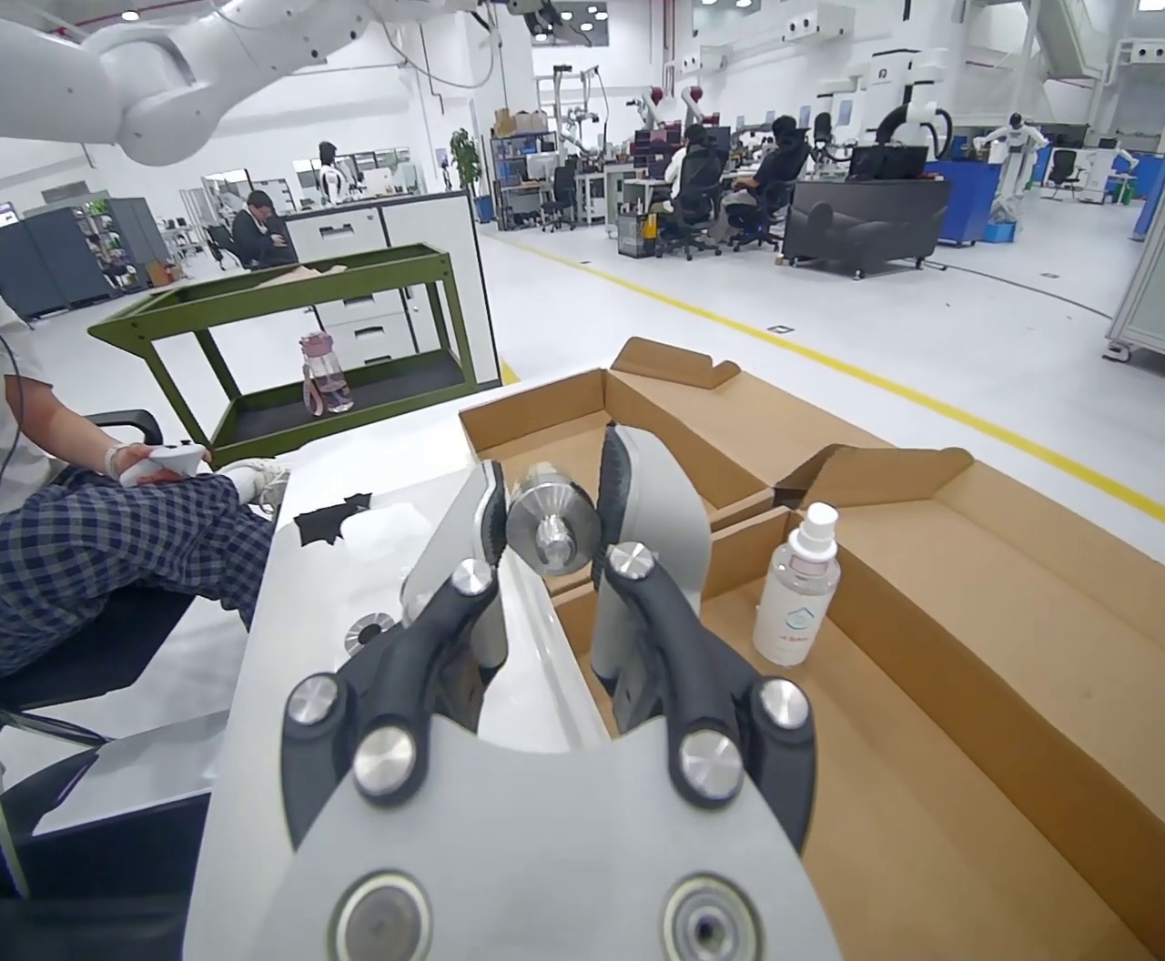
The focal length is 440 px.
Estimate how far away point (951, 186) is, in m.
2.890
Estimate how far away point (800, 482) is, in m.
0.365
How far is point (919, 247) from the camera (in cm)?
309.2
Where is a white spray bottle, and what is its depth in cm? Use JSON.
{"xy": [803, 579], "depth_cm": 25.7}
